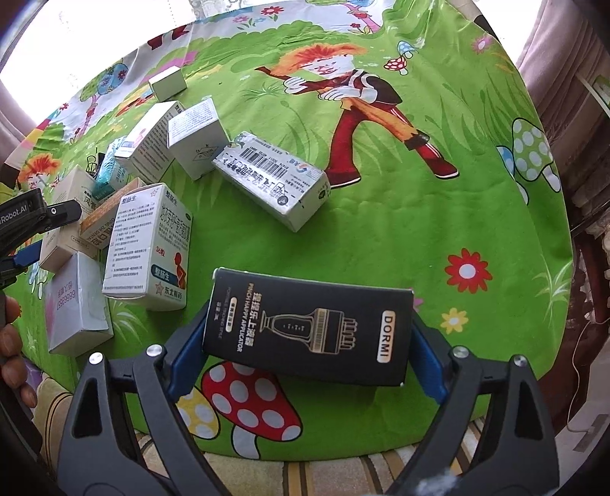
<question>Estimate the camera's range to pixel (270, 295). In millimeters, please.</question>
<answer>Around 92 millimeters.</answer>
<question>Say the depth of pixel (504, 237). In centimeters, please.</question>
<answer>Depth: 12.0 centimeters.</answer>
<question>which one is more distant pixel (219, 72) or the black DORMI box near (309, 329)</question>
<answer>Pixel (219, 72), by depth.</answer>
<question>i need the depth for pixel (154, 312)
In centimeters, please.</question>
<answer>Maybe 12.7 centimeters.</answer>
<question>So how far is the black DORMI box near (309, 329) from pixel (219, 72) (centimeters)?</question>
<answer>Just about 33.0 centimeters.</answer>
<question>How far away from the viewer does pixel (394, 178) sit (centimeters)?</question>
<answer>15.0 centimeters from the camera.</answer>
